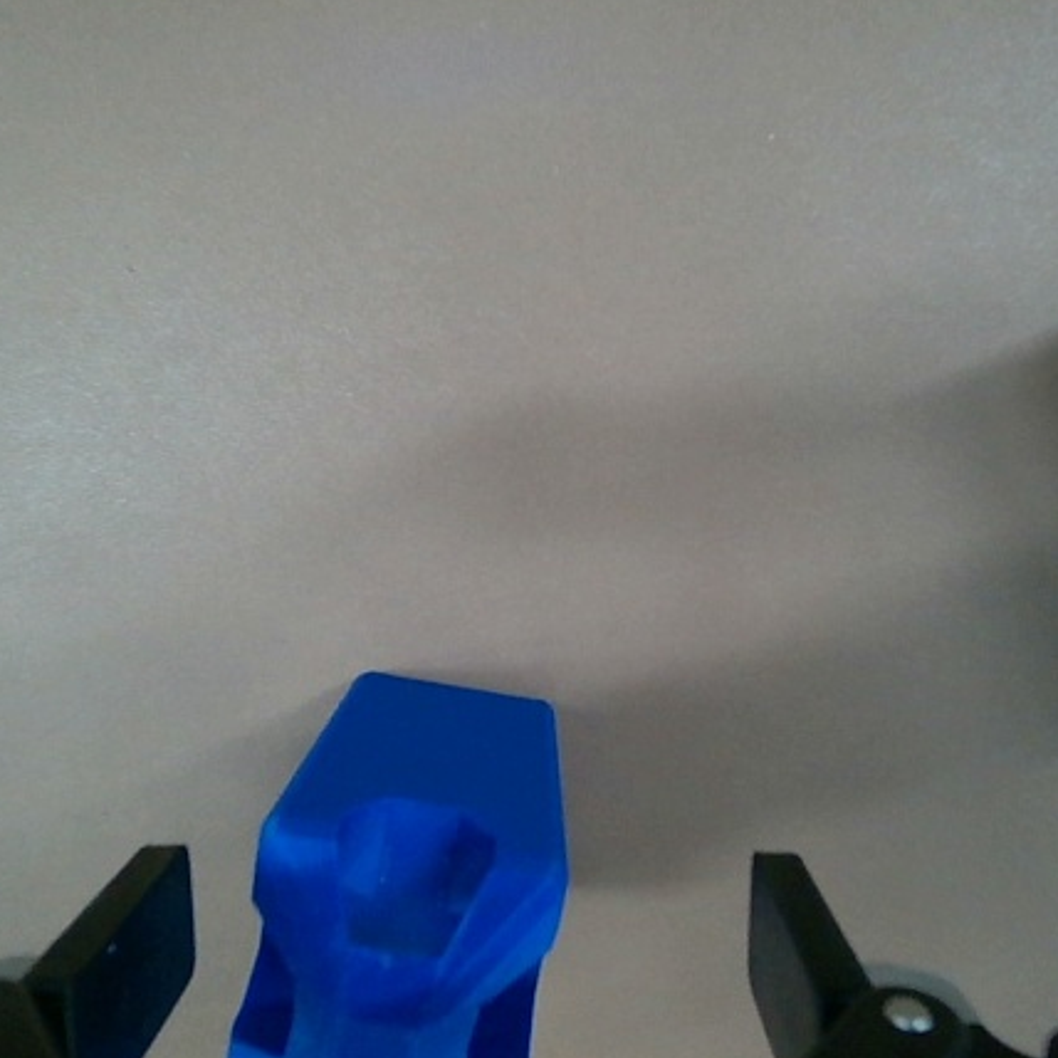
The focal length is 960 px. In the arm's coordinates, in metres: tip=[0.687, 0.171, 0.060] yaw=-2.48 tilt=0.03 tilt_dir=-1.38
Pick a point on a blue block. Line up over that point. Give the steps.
Blue block: pixel (414, 866)
Spot straight below the gripper: (487, 850)
Error right in the image ≈ -0.010 m
Error up in the image ≈ 0.004 m
Image right, in the arm's axes = (cos(yaw), sin(yaw)) = (cos(-2.48), sin(-2.48)) = (-0.789, -0.614)
Image up, in the arm's axes = (-sin(yaw), cos(yaw)) = (0.614, -0.789)
Move = error right * image right + error up * image up = -0.010 * (-0.789, -0.614) + 0.004 * (0.614, -0.789) = (0.010, 0.003) m
New position = tip + move = (0.687, 0.171) + (0.010, 0.003) = (0.697, 0.174) m
Length of the move = sqrt(0.010^2 + 0.003^2) = 0.010 m
Lined up before moving (within 0.02 m)? 0.010 < 0.02, so yes
